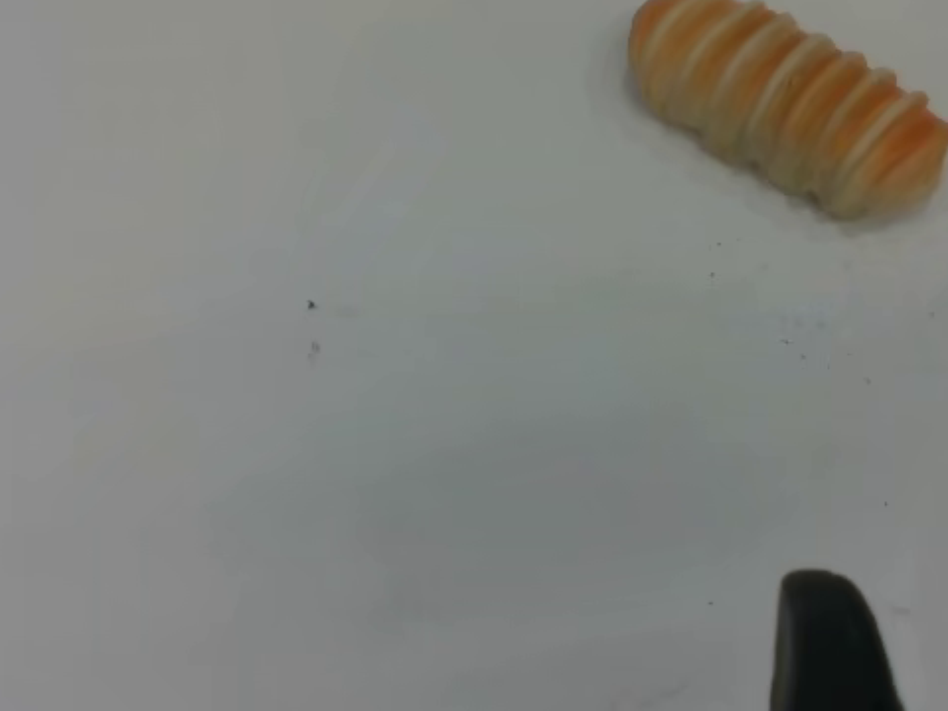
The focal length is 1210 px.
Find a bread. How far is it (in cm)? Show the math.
Location: (783, 103)
Edge pixels: (634, 20), (935, 186)
Size in the image = √((935 - 634)² + (186 - 20)²) = 344 px
Real size ≈ 14.4 cm
Distance = focal length · real size / size in the image = 1210 · 14.4 / 344 = 50.7 cm
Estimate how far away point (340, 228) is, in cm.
50.9
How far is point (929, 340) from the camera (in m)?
0.475
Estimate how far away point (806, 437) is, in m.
0.458
